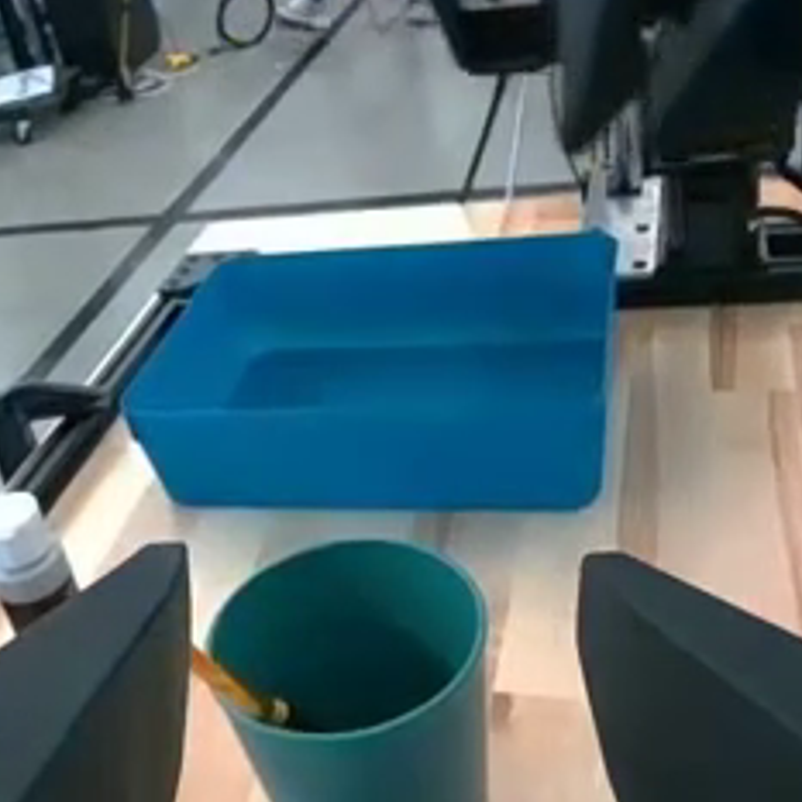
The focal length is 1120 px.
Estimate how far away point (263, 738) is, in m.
0.316
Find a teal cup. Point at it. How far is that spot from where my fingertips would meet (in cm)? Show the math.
Where the fingertips would meet: pixel (388, 594), depth ≈ 11.0 cm
Teal cup: pixel (349, 635), depth ≈ 38.1 cm
Ahead = object depth - fingertip depth = 38.1 - 11.0 = 27.1 cm
Right of the fingertips ≈ 1.2 cm
Down from the fingertips ≈ 6.1 cm
Straight-line distance = √(ahead² + right² + down²) = √(27.1² + 1.2² + 6.1²) = 27.8 cm
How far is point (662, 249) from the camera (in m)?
0.699
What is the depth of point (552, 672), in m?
0.465
